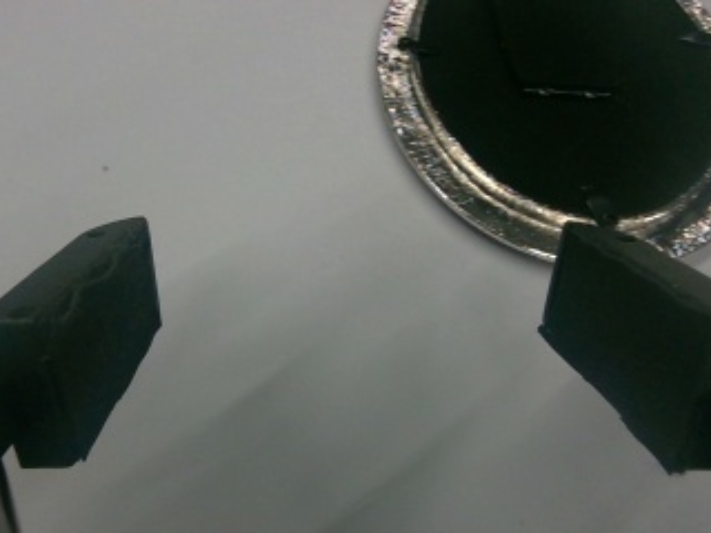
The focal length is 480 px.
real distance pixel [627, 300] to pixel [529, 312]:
5.7cm
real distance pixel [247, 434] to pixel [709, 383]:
8.9cm
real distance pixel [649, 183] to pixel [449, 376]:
9.5cm
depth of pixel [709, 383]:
6.6cm
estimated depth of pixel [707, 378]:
6.6cm
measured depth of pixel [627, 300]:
7.8cm
